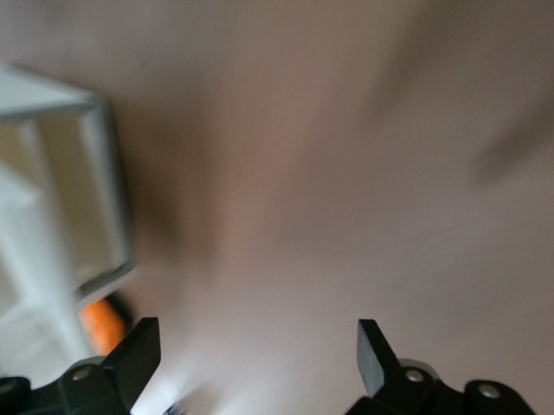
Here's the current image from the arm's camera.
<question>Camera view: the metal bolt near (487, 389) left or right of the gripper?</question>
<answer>Right.</answer>
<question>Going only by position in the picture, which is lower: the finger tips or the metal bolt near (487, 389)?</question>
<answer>The metal bolt near (487, 389).</answer>
